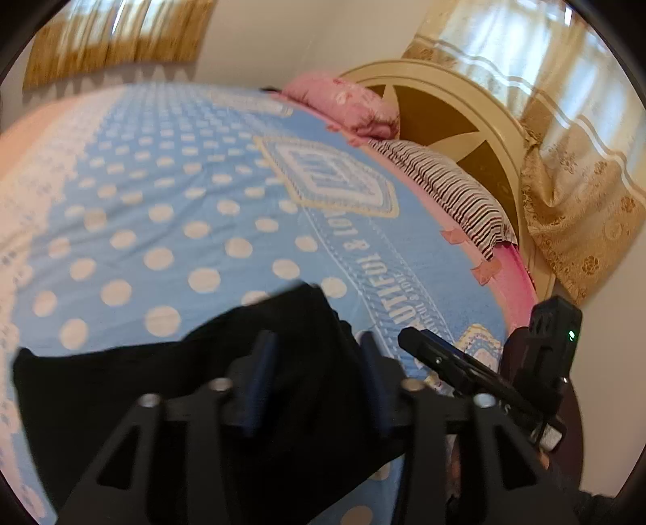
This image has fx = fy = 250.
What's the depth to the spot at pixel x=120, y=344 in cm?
Estimated at 14.7 centimetres.

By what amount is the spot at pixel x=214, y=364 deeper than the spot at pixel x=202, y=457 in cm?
Roughly 10.6 centimetres farther from the camera.

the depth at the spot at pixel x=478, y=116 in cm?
Roughly 74.0 centimetres.

